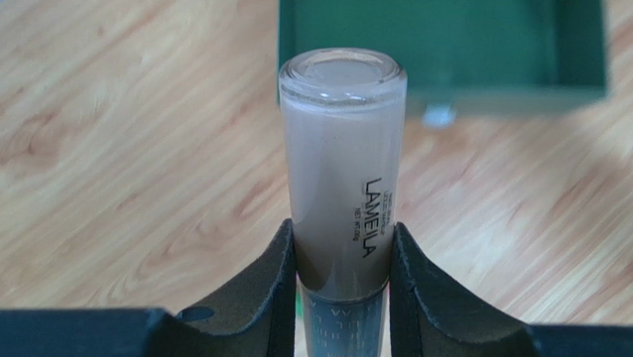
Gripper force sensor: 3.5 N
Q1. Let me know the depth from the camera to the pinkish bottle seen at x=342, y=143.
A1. 0.099 metres

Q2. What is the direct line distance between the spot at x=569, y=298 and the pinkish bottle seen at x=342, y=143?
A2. 0.403 metres

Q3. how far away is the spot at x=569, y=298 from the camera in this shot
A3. 0.397 metres

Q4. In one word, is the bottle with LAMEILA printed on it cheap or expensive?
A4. Unknown

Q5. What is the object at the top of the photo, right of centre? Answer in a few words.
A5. A green box or tray

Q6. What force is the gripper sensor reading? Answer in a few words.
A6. 3.5 N

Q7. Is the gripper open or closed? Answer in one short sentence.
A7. The gripper is closed on the object it is holding.

